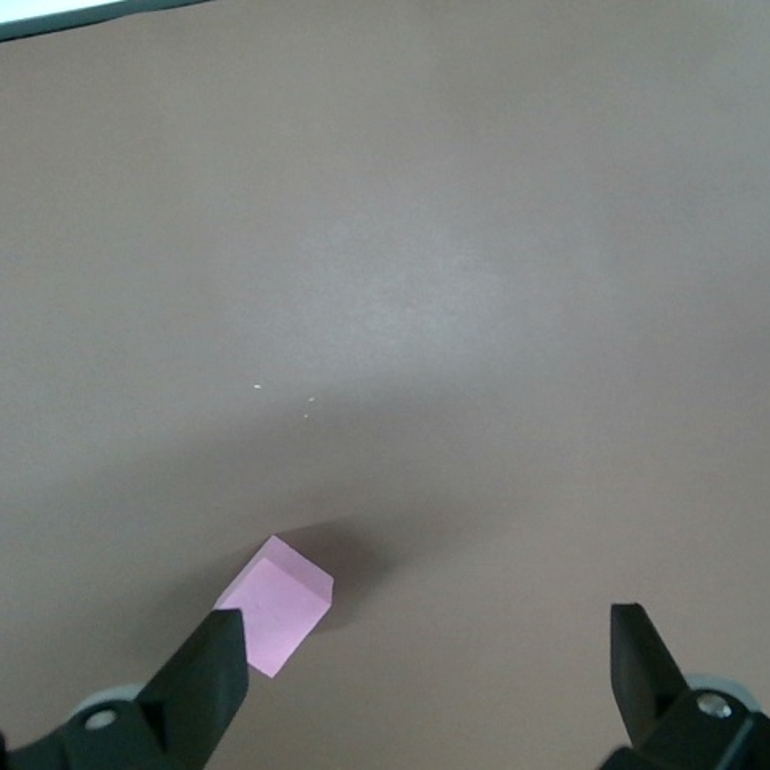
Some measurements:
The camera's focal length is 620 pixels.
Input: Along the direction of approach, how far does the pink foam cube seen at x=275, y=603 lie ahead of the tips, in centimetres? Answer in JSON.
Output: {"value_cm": 24.4}
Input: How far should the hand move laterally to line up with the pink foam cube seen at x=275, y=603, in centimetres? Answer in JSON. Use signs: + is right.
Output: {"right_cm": -11.9}
